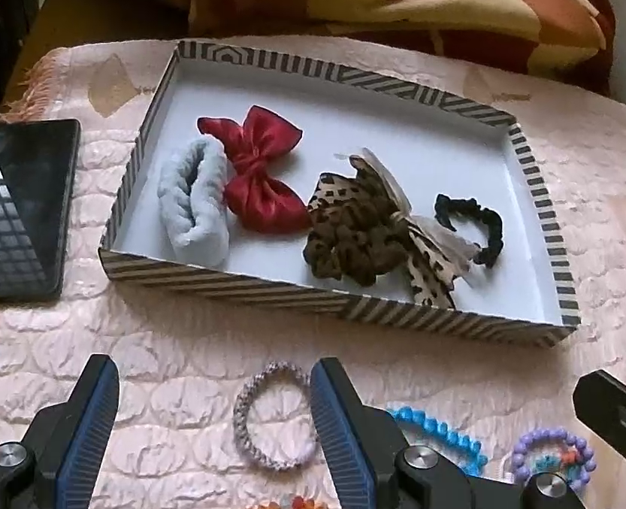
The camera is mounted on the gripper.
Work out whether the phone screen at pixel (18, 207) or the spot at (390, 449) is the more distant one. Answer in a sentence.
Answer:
I'd go with the phone screen at pixel (18, 207).
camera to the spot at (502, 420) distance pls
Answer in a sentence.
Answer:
It's roughly 27.9 centimetres from the lens.
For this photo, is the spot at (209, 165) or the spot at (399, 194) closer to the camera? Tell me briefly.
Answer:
the spot at (209, 165)
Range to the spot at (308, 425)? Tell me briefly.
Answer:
25.0 centimetres.
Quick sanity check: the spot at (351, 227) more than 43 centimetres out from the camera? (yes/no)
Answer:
no
